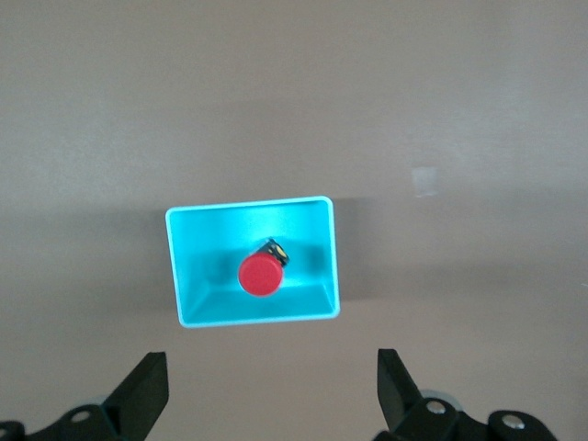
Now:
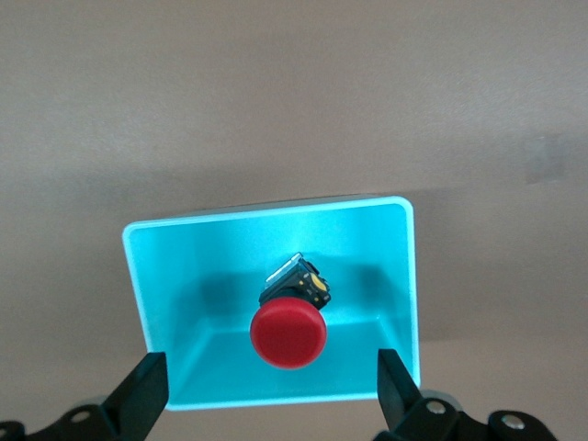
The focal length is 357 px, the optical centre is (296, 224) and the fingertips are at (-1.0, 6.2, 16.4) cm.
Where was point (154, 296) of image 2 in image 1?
[181, 257]
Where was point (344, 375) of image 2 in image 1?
[296, 308]
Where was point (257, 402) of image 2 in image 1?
[241, 321]
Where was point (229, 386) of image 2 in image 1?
[223, 314]
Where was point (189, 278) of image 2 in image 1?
[201, 250]
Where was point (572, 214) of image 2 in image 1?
[444, 215]
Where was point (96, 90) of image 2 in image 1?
[143, 129]
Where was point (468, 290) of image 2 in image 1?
[378, 265]
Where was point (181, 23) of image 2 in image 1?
[200, 90]
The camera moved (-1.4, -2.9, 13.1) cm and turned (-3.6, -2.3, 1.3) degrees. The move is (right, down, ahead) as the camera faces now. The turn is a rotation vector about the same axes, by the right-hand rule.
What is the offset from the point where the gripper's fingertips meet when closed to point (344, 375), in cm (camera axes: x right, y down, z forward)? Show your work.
Match in image 1: (296, 308)
Lens distortion: small
Corrected for the turn = (296, 308) rotated by (3.6, 2.3, -1.3) degrees = (312, 285)
Shift in y = 285 - 375 = -90 px
Pixels from centre = 285 - 224 = 61 px
Depth = (focal length × move down - pixels from centre × move ahead) / shift = (357 × (-2.9) - 61 × 13.1) / (-90) = (-1035.3 - 799.1) / (-90) = -1834.4 / (-90) = 20.4 cm
Right of the camera = (x - centre x) × depth / focal length = (344 - 296) × 20.4 / 357 = 2.7 cm
Down from the camera = (y - centre y) × depth / focal length = (375 - 224) × 20.4 / 357 = 8.6 cm
From the fingertips = (right, down, depth) - fingertips = (2.7, 8.6, 20.4) - (-1.0, 6.2, 16.4) = (3.7, 2.4, 4.0) cm
Between the fingers? no
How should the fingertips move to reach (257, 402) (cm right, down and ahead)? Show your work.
Match in image 1: (241, 321)
Lens distortion: small
Corrected for the turn = (241, 321) rotated by (3.6, 2.3, -1.3) degrees = (258, 298)
Shift in y = 298 - 402 = -104 px
Pixels from centre = 298 - 224 = 74 px
Depth = (focal length × move down - pixels from centre × move ahead) / shift = (357 × (-2.9) - 74 × 13.1) / (-104) = (-1035.3 - 969.4) / (-104) = -2004.7 / (-104) = 19.3 cm
Right of the camera = (x - centre x) × depth / focal length = (257 - 296) × 19.3 / 357 = -2.1 cm
Down from the camera = (y - centre y) × depth / focal length = (402 - 224) × 19.3 / 357 = 9.6 cm
From the fingertips = (right, down, depth) - fingertips = (-2.1, 9.6, 19.3) - (-1.0, 6.2, 16.4) = (-1.1, 3.4, 2.9) cm
Between the fingers? no
